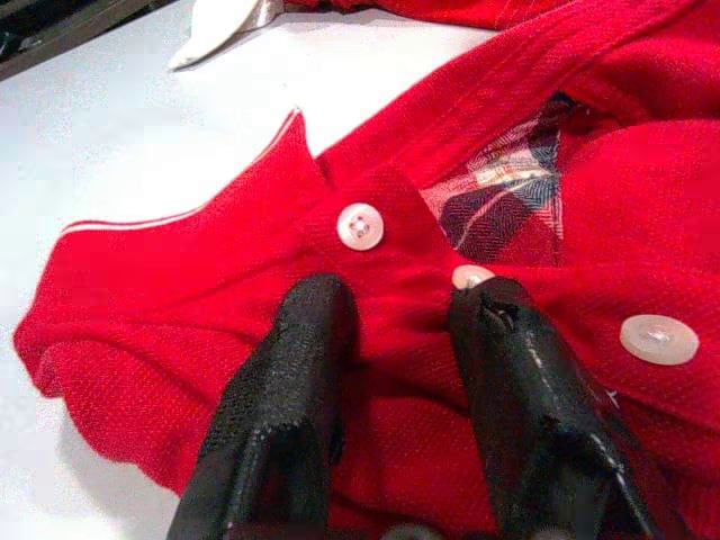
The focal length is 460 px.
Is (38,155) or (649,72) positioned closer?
(649,72)

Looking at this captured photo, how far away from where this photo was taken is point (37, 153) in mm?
309

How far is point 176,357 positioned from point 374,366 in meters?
0.04

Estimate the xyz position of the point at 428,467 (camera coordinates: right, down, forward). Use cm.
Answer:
(1.2, 3.6, 8.4)

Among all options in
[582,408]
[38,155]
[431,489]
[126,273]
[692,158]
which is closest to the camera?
[582,408]

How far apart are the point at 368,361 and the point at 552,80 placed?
9.7cm

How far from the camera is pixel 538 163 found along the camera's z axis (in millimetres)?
129

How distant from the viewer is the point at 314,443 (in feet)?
0.20

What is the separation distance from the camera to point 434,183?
134 mm

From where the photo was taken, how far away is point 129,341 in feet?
0.33

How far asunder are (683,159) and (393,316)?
7.5 centimetres

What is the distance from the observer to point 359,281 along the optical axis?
0.11m

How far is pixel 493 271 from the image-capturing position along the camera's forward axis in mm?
106

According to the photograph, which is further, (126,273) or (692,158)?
(126,273)

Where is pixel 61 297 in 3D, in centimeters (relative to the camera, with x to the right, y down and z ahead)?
(-8.2, 0.8, 12.6)

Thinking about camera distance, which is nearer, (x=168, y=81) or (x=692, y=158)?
(x=692, y=158)

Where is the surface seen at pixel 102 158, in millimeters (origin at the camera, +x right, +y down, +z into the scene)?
(-153, -67, 272)

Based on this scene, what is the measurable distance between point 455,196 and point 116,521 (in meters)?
0.12

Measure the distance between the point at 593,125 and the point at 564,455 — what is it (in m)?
0.11

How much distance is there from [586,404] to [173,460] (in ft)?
0.24

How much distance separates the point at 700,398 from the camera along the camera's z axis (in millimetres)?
72

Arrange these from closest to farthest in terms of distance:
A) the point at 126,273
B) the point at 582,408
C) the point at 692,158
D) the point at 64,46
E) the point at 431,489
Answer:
the point at 582,408, the point at 431,489, the point at 692,158, the point at 126,273, the point at 64,46

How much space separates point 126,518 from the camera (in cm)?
10.6
